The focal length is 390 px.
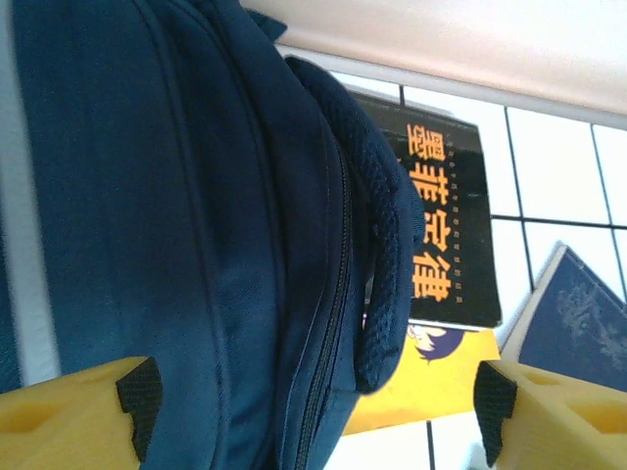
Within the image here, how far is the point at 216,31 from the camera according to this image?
166 mm

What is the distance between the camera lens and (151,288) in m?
0.135

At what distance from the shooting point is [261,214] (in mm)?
152

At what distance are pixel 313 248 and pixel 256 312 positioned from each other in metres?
0.032

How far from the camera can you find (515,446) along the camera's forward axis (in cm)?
7.8

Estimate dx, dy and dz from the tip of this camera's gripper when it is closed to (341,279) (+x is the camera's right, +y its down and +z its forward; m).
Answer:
(0.010, -0.018, 0.053)

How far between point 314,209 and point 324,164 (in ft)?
0.061

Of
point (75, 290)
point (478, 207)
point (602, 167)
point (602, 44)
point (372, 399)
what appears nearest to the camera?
point (75, 290)

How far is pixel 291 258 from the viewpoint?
0.149 m

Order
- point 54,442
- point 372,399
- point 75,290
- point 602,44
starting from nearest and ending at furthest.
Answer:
point 54,442, point 75,290, point 372,399, point 602,44

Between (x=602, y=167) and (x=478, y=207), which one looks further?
(x=602, y=167)

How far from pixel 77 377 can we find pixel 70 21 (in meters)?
0.136

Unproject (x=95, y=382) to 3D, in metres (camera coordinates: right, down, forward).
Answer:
(-0.043, 0.029, 0.077)

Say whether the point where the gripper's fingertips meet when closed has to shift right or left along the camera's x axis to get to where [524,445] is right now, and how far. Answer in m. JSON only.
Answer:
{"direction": "right", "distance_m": 0.040}

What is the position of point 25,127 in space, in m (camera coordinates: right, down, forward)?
(-0.099, -0.038, 0.133)

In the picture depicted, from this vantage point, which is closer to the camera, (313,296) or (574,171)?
(313,296)

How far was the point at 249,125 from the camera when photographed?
0.158 m

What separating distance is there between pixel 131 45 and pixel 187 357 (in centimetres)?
12.1

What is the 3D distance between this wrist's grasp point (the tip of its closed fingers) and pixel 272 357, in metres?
0.056

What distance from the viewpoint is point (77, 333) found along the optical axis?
0.417 ft

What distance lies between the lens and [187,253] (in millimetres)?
140

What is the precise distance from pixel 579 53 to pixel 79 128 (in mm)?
350

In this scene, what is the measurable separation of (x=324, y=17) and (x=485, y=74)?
0.145 meters

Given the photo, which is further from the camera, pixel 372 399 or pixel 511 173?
pixel 511 173

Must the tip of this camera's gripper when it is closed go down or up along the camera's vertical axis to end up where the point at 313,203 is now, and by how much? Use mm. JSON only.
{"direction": "up", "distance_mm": 48}

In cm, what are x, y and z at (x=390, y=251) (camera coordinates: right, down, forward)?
(3.1, 0.5, 15.3)

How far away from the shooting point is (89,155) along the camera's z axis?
0.138 metres
